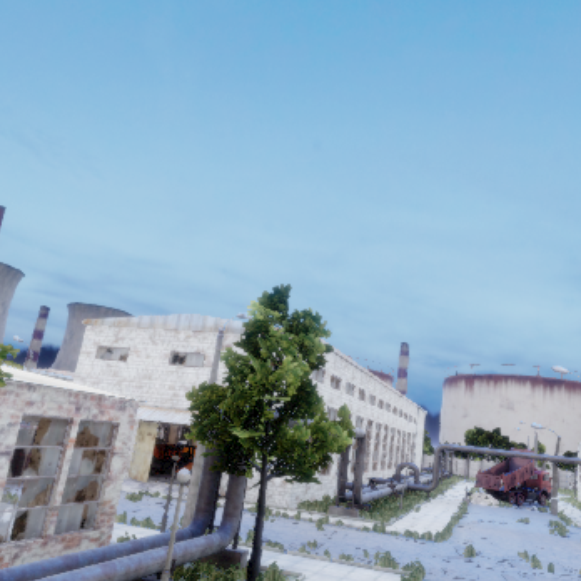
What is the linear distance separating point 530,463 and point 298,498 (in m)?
32.7

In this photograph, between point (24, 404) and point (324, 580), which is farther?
point (324, 580)

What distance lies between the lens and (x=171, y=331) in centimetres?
4073

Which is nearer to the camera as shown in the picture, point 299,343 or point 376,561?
point 299,343

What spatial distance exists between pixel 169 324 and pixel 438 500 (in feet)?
102

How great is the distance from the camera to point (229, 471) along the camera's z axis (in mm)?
16337

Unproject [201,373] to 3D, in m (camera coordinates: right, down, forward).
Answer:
(-6.14, 5.99, 38.81)

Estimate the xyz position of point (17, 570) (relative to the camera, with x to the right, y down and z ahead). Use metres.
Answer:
(-5.43, 5.67, 11.31)

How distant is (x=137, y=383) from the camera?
133ft

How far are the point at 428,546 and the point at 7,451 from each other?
19.8m

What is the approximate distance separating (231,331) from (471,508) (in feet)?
89.3

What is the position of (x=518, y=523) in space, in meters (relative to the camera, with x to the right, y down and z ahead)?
(17.28, 17.67, 38.25)

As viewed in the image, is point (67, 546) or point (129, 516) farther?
point (129, 516)

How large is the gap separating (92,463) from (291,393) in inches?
274

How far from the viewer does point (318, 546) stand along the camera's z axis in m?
22.2

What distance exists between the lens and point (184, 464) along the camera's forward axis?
145 ft

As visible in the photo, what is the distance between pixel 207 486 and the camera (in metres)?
18.0

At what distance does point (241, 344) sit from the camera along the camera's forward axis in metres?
18.1

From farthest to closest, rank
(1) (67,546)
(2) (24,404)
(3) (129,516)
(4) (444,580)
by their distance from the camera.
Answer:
(3) (129,516) > (4) (444,580) > (1) (67,546) > (2) (24,404)

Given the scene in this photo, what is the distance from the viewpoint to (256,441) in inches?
671

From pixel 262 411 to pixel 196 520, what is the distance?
5.06 metres

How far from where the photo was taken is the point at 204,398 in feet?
50.2

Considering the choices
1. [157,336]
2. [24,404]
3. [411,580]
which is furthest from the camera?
[157,336]
